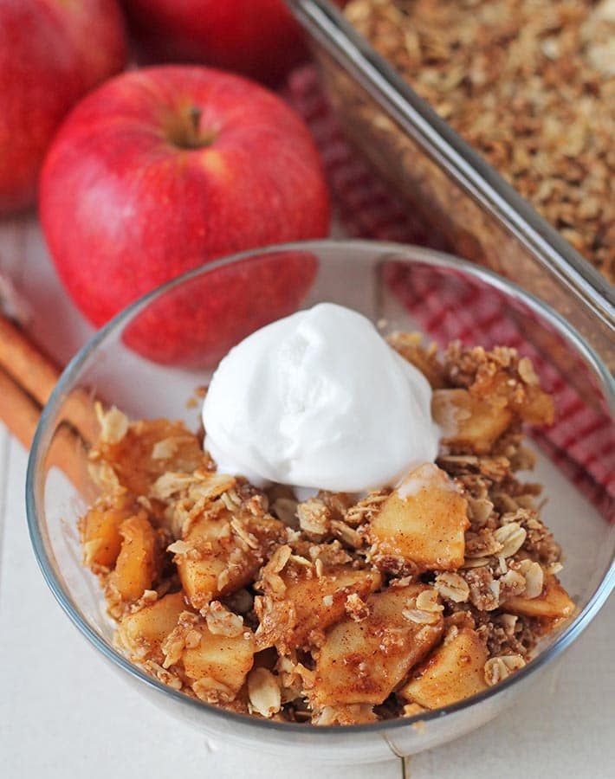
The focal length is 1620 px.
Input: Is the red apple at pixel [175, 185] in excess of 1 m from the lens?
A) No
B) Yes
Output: A) No
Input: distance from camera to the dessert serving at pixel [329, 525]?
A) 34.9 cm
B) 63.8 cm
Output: A) 34.9 cm
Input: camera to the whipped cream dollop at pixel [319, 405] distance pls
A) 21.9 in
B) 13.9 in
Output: B) 13.9 in
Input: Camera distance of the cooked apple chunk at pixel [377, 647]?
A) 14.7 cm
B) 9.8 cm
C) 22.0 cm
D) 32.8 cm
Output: D) 32.8 cm
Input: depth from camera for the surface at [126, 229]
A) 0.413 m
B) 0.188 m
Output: A) 0.413 m
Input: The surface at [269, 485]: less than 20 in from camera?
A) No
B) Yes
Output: B) Yes
